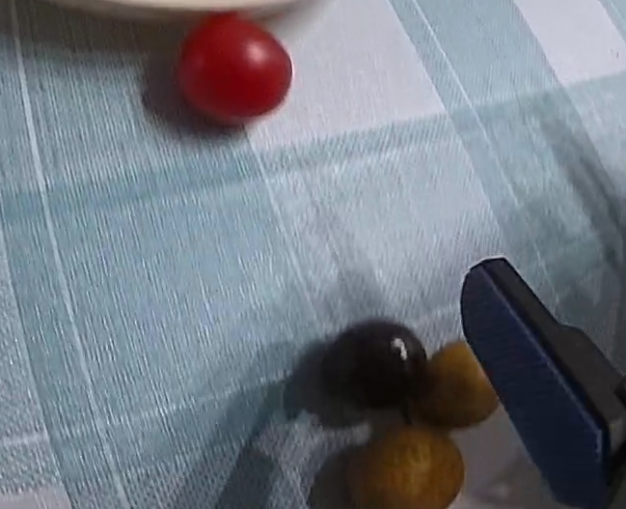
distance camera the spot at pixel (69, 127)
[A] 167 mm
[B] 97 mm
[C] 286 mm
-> A
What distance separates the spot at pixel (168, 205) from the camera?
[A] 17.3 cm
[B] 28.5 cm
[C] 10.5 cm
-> A
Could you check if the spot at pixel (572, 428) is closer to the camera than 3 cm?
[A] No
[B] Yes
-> A
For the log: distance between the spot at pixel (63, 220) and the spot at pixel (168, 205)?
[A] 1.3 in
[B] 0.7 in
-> A
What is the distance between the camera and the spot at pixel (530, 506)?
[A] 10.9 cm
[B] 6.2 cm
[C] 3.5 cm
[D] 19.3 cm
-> D
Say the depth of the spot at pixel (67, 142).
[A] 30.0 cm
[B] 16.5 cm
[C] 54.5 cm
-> B
